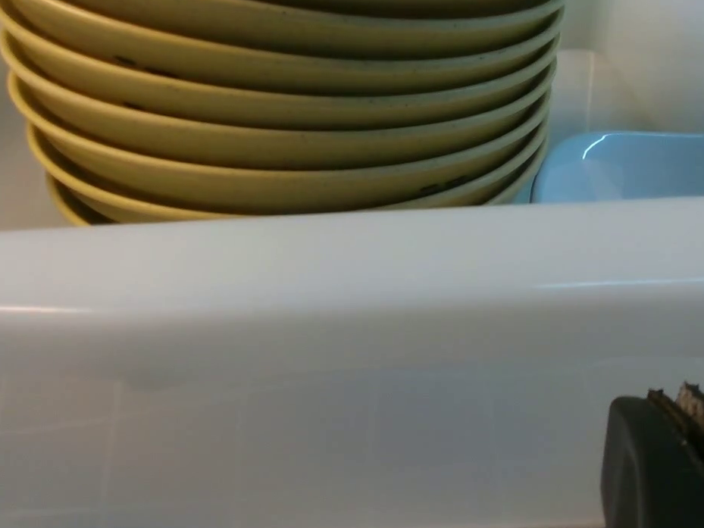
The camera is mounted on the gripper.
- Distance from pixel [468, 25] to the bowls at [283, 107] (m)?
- I'd say 0.056 meters.
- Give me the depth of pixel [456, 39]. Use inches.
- The camera is 7.5 inches from pixel [456, 39].
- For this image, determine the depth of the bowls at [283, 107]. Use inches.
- Close to 7.4 inches.
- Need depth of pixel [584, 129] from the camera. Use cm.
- Around 47.2 centimeters.
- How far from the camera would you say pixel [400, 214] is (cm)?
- It's about 12.6 centimeters away.
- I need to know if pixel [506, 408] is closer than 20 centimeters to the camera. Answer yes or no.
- yes
